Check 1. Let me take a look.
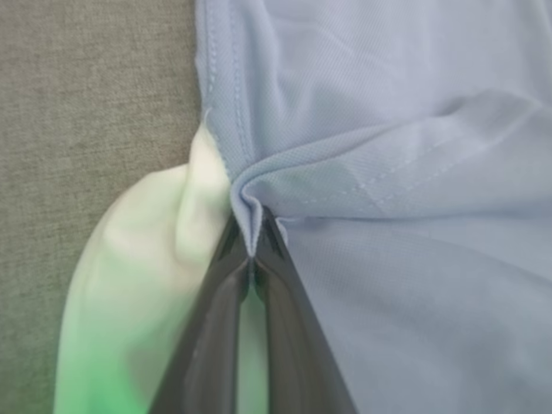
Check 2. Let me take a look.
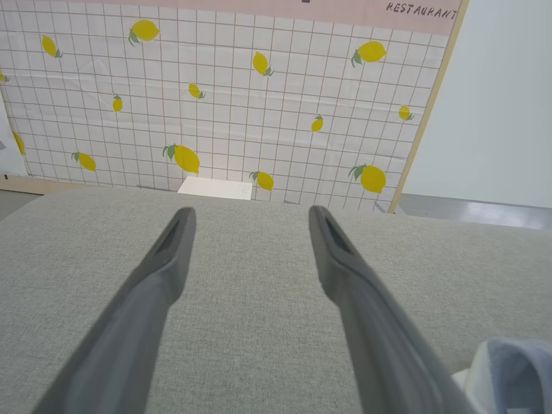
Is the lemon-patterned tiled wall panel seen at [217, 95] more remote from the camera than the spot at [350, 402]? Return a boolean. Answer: True
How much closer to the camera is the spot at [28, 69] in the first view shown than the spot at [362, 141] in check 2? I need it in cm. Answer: 79.6 cm
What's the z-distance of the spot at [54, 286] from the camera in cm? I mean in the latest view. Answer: 23.4 cm
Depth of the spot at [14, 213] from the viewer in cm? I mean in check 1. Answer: 6.9 cm
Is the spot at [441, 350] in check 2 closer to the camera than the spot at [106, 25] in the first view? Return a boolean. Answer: False
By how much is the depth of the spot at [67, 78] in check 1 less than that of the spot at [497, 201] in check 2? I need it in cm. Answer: 109.9 cm
